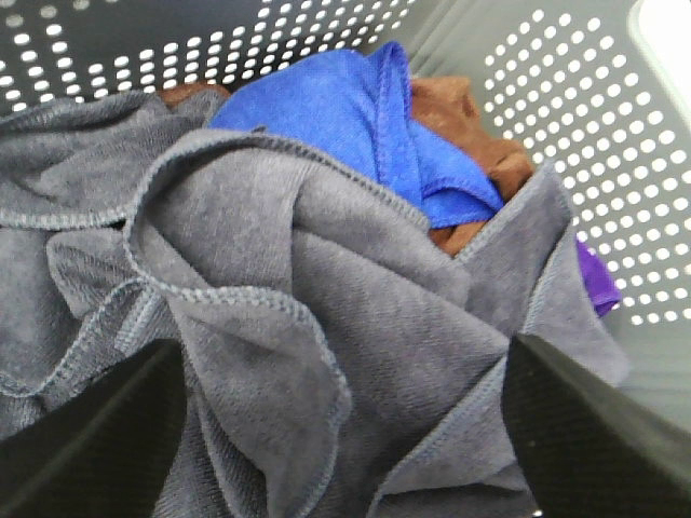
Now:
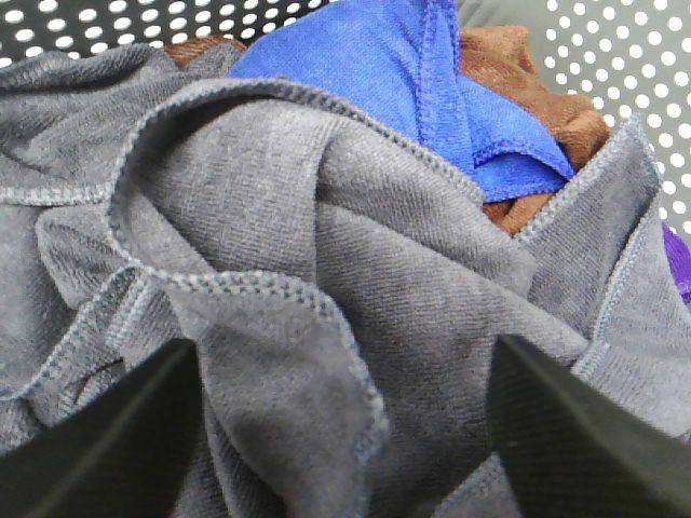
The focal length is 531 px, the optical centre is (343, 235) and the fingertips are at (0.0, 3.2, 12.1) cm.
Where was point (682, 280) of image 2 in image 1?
[600, 292]
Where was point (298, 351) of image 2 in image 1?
[279, 349]
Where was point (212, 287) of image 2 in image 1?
[212, 299]
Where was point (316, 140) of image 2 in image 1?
[293, 182]
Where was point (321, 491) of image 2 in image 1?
[297, 458]
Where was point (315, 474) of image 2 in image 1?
[292, 446]
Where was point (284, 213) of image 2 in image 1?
[266, 239]
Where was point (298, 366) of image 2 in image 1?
[279, 361]
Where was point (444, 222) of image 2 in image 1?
[395, 246]
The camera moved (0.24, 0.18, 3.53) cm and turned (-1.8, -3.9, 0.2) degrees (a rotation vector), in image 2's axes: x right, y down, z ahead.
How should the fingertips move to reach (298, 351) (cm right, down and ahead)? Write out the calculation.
Same point in image 1: (279, 349)
Lens distortion: small
With the camera's turn undone = (279, 349) rotated by (1.8, 3.9, -0.2) degrees = (316, 331)
Parallax in y = 331 - 351 = -20 px
Pixels from centre = 331 - 235 = 96 px
Depth = (focal length · move down - pixels from centre · move ahead) / parallax = (531 · 0.18 - 96 · 3.53) / (-20) = (95.58 - 338.88) / (-20) = -243.3 / (-20) = 12.2 cm
Right of the camera = (x - centre x) · depth / focal length = (298 - 343) · 12.2 / 531 = -1.0 cm
Down from the camera = (y - centre y) · depth / focal length = (351 - 235) · 12.2 / 531 = 2.7 cm
Offset = (right, down, depth) - fingertips = (-1.0, 2.7, 12.2) - (0.0, 3.2, 12.1) = (-1.0, -0.5, 0.1) cm
Would closing now pinch that exact spot? yes
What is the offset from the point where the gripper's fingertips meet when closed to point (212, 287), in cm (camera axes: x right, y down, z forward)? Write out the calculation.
Same point in image 1: (212, 299)
Lens distortion: small
With the camera's turn undone = (212, 299) rotated by (1.8, 3.9, -0.2) degrees = (250, 282)
Parallax in x = 250 - 212 = 38 px
Pixels from centre = 250 - 343 = -93 px
Depth = (focal length · move right - pixels from centre · move ahead) / parallax = (531 · 0.24 - (-93) · 3.53) / 38 = (127.44 - (-328.29)) / 38 = 455.73 / 38 = 12.0 cm
Right of the camera = (x - centre x) · depth / focal length = (212 - 343) · 12.0 / 531 = -3.0 cm
Down from the camera = (y - centre y) · depth / focal length = (287 - 235) · 12.0 / 531 = 1.2 cm
Offset = (right, down, depth) - fingertips = (-3.0, 1.2, 12.0) - (0.0, 3.2, 12.1) = (-3.0, -2.0, -0.1) cm
Would closing now pinch that exact spot? no
